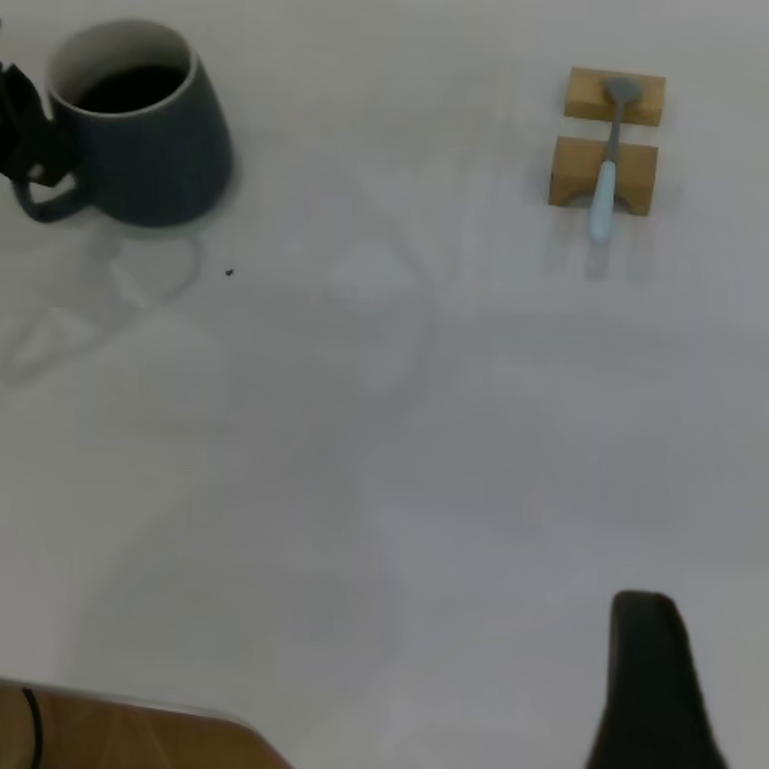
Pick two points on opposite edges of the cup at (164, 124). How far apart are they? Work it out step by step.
Actual size: about 9.0 cm
Endpoints: (53, 119), (226, 127)
Size in the image = sqrt((226 - 53)^2 + (127 - 119)^2) = 173 px
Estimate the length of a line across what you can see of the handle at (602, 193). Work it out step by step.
Actual size: about 5.0 cm
Endpoints: (597, 244), (606, 161)
Size in the image = sqrt((606 - 597)^2 + (244 - 161)^2) = 83 px
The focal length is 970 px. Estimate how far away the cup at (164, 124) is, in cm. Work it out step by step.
Distance from the camera = focal length * actual size / size in the image = 970 * 9.0 / 173 = 50.5 cm
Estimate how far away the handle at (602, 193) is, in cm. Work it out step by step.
Distance from the camera = focal length * actual size / size in the image = 970 * 5.0 / 83 = 58.4 cm
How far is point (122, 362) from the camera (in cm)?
53.6
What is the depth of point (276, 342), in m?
0.543
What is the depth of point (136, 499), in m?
0.497
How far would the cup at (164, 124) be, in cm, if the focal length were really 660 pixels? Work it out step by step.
Distance from the camera = focal length * actual size / size in the image = 660 * 9.0 / 173 = 34.3 cm
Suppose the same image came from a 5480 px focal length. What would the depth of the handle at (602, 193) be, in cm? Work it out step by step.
Distance from the camera = focal length * actual size / size in the image = 5480 * 5.0 / 83 = 330.1 cm
